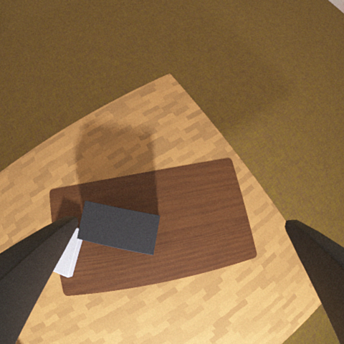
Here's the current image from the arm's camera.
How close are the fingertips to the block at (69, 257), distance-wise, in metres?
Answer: 0.397 metres
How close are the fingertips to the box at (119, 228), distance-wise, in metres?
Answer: 0.307 metres
